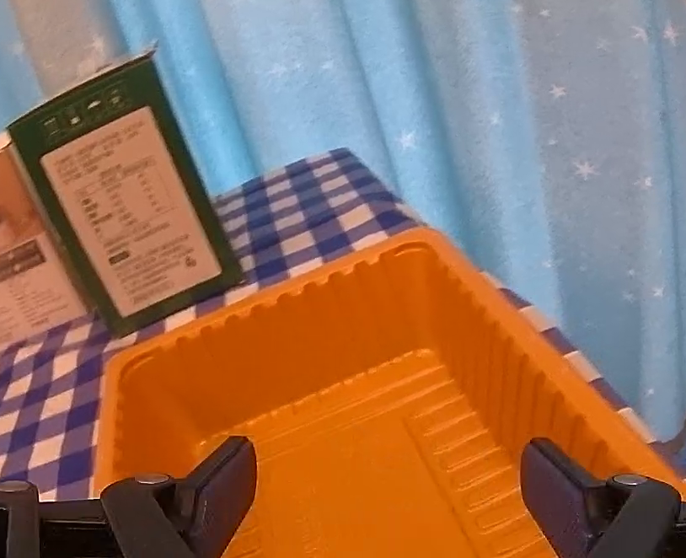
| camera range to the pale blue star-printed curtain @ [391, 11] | 73.6 cm |
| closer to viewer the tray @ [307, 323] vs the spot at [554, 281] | the tray @ [307, 323] |
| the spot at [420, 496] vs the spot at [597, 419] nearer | the spot at [597, 419] |
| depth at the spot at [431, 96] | 78.9 cm |
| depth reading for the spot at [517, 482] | 27.7 cm |
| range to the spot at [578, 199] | 80.6 cm |
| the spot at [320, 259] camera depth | 52.0 cm |
